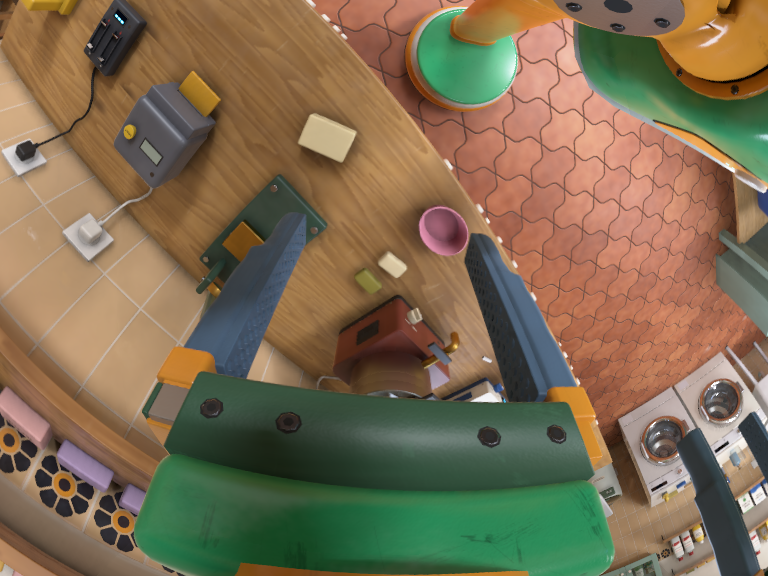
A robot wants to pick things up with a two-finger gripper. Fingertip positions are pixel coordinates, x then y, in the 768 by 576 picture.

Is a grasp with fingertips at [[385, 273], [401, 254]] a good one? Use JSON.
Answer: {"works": true}

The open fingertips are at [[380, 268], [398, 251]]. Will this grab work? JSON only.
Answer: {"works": true}

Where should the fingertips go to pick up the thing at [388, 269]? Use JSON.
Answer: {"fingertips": [[383, 273], [402, 254]]}

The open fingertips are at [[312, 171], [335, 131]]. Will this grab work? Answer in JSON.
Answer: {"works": false, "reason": "finger_hits_object"}

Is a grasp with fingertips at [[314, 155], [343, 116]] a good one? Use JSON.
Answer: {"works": true}

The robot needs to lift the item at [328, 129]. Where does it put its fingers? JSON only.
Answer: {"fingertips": [[320, 156], [337, 115]]}

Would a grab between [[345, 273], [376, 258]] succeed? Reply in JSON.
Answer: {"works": false, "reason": "slips"}

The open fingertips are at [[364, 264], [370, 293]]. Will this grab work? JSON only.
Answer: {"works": false, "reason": "blocked"}

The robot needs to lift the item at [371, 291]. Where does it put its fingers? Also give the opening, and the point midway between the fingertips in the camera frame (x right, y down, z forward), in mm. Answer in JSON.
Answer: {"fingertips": [[357, 286], [378, 272]], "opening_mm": 55, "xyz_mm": [-31, -17, 667]}

